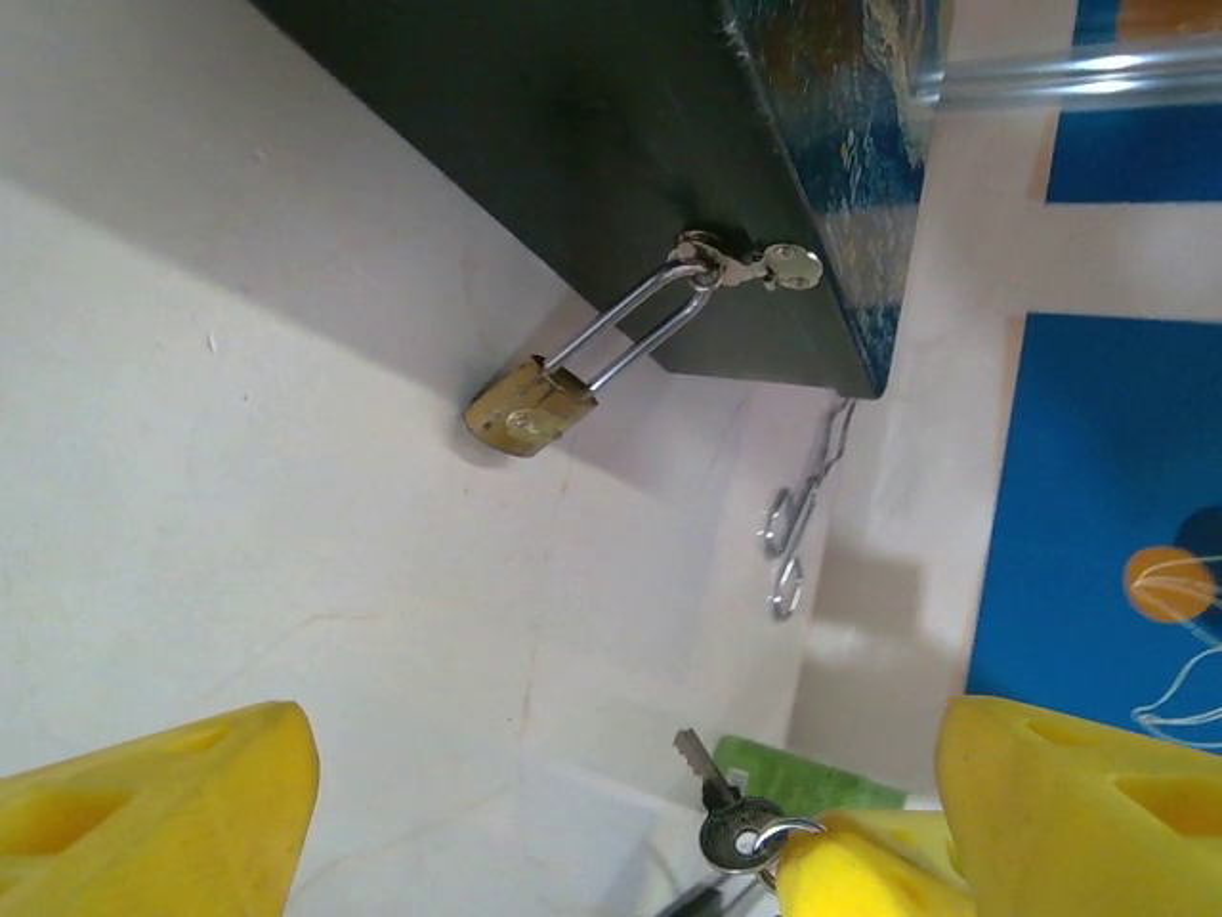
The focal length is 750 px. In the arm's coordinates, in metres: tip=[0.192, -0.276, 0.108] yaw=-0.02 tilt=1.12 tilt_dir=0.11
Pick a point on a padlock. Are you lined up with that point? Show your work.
Padlock: pixel (531, 405)
Going straight down, the gripper lands at: (158, 585)
Offset right in the picture ≈ 0.089 m
Offset up in the picture ≈ 0.014 m
Picture right, in the arm's axes = (cos(yaw), sin(yaw)) = (cos(-0.02), sin(-0.02)) = (1.000, -0.020)
Picture up, in the arm's axes = (-sin(yaw), cos(yaw)) = (0.020, 1.000)
Move = offset right * picture right + offset up * picture up = 0.089 * (1.000, -0.020) + 0.014 * (0.020, 1.000) = (0.089, 0.012) m
Goal = tip + move = (0.192, -0.276) + (0.089, 0.012) = (0.281, -0.264) m
Distance to move = sqrt(0.089^2 + 0.012^2) = 0.090 m
Lined up (within 0.02 m)? 0.090 >= 0.02, so no
